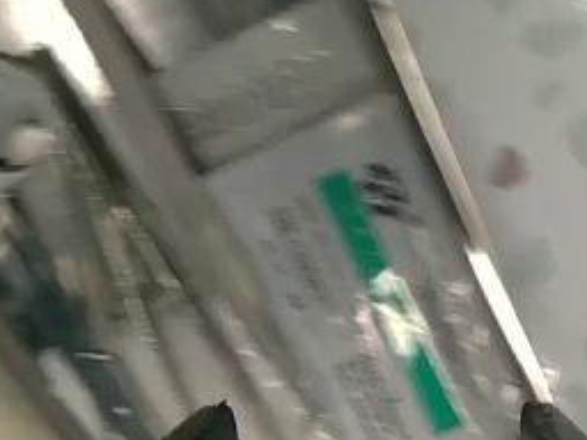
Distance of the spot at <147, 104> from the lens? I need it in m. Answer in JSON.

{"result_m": 0.203}

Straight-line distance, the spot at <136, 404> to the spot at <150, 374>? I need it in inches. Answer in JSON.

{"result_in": 0.4}

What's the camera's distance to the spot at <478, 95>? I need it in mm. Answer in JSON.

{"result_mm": 207}

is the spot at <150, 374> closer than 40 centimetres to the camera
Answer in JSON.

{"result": true}

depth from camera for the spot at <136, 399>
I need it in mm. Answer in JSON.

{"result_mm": 230}

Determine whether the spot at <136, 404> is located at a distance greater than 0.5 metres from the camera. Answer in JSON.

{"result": false}

